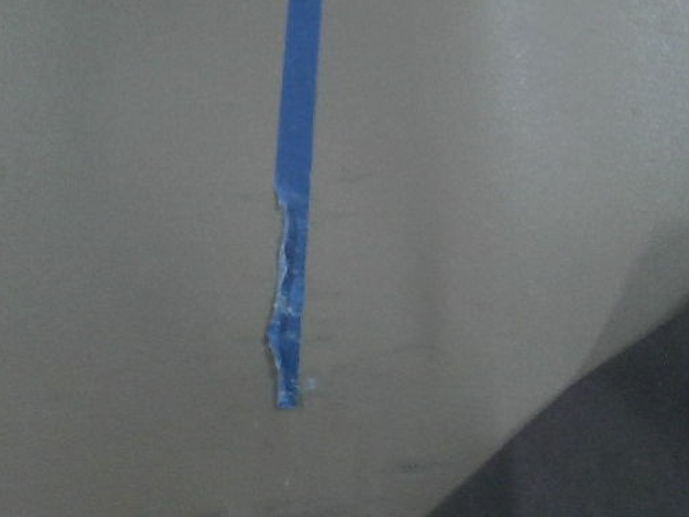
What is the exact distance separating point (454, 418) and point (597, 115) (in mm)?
96

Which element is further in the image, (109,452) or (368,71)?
(368,71)

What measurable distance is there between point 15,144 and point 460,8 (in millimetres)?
133

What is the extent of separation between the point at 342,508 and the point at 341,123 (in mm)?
105

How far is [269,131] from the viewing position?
0.601ft

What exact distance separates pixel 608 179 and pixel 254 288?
0.104 meters

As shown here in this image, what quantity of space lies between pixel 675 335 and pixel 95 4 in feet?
0.621

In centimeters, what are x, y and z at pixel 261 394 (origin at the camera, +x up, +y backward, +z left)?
(-3.6, -16.8, 2.2)

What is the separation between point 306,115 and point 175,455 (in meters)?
0.099

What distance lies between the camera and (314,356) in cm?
17.0

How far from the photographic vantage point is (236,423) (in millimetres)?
167

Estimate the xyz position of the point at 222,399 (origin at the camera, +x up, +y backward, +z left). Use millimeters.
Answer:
(-37, -168, 32)

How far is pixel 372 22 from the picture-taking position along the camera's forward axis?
0.190m

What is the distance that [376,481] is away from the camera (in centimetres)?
16.4

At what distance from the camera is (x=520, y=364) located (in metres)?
0.170

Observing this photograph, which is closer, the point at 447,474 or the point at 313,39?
the point at 447,474

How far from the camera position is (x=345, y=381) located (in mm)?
169

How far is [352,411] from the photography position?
16.7cm

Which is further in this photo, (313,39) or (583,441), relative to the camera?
(313,39)

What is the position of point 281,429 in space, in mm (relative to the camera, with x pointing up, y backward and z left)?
(-45, -166, 16)

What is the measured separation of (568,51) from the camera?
0.189 meters
